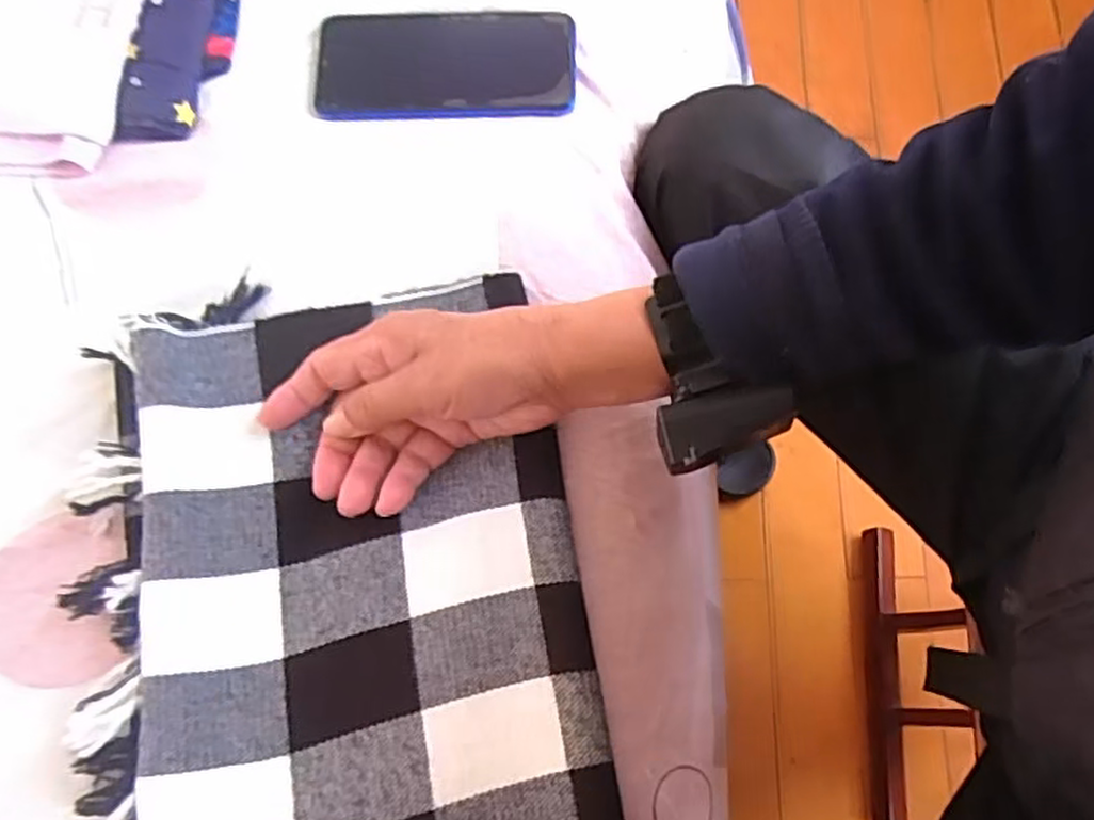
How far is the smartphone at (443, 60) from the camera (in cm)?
51.1
